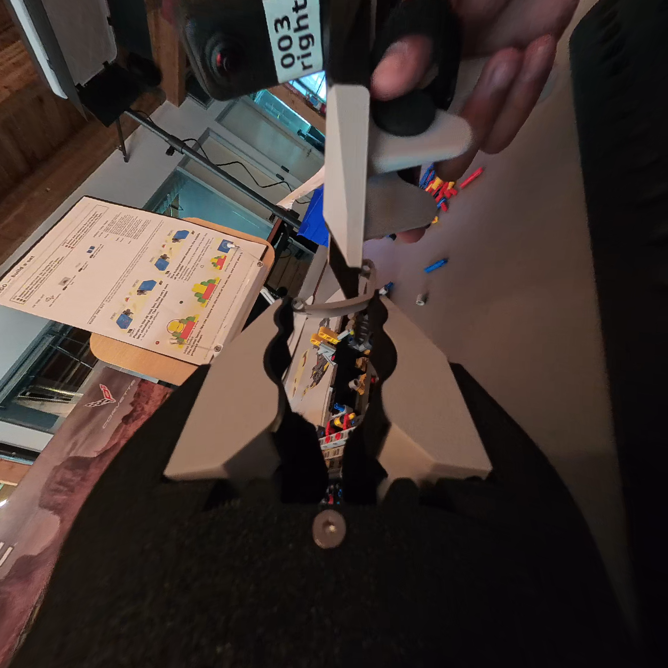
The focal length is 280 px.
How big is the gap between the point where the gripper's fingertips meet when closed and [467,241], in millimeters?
159

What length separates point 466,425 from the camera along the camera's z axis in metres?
0.073

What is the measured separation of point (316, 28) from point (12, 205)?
15.431ft

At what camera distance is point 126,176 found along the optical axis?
3708 millimetres

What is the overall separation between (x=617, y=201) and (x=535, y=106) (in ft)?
0.582

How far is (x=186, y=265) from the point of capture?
56.4 centimetres

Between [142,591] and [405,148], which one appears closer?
[142,591]

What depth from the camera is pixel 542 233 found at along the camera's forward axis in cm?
17.8

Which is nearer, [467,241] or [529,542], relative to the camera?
[529,542]

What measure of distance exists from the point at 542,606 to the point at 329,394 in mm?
291

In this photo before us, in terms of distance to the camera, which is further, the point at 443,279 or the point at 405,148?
the point at 443,279

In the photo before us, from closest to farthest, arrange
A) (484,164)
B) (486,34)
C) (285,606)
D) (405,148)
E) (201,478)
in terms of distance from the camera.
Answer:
(285,606), (201,478), (405,148), (486,34), (484,164)

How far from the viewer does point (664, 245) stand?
10.4 cm

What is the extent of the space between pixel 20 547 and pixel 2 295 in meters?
0.460

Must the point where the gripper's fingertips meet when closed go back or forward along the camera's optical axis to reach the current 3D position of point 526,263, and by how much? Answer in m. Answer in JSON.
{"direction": "forward", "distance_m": 0.025}

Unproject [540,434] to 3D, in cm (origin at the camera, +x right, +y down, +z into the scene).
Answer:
(9.5, 4.6, 12.9)

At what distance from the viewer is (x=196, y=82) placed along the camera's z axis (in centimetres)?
449.3

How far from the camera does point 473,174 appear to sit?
0.269 m

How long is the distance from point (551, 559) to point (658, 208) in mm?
141

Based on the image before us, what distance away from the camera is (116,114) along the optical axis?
2.215ft

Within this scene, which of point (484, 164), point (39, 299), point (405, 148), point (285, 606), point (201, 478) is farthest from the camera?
point (39, 299)

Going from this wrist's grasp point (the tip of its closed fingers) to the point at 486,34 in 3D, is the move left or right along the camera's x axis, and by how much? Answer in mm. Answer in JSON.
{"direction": "right", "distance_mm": 71}

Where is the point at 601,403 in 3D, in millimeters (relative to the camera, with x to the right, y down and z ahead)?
(110, 29, 116)

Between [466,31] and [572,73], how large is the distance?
0.138 meters

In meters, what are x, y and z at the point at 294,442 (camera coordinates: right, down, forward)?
(-0.032, 0.087, 0.225)

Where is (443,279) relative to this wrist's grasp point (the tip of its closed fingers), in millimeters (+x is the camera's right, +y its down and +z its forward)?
(96, -33, 94)

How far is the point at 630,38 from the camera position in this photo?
6.33 inches
